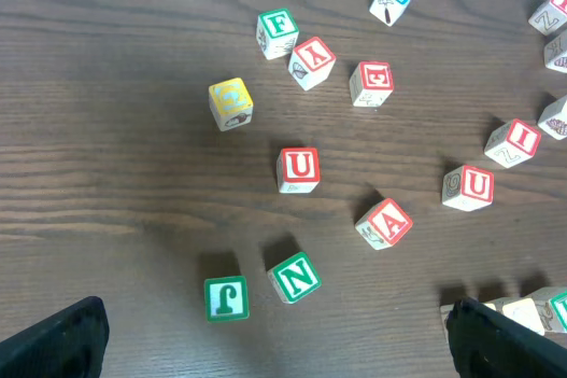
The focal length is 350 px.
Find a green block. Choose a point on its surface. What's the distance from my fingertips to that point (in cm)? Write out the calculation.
Where the fingertips would meet: pixel (271, 318), depth ≈ 9.5 cm
Green block: pixel (225, 289), depth ≈ 25.3 cm
Forward = object depth - fingertip depth = 25.3 - 9.5 = 15.8 cm
Right of the fingertips ≈ -3.5 cm
Down from the fingertips ≈ 3.5 cm
Total distance = √(forward² + right² + down²) = √(15.8² + (-3.5)² + 3.5²) = 16.6 cm
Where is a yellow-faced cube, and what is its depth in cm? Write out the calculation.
Position in the image: (230, 97)
Opposite edges: (223, 81), (238, 125)
Size in the image = √((238 - 223)² + (125 - 81)²) = 46 px
True size ≈ 3.9 cm
Distance from the camera = focal length × true size / size in the image = 350 × 3.9 / 46 = 29.7 cm
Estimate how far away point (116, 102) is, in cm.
31.3
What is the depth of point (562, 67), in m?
0.39
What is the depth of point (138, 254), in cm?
28.0
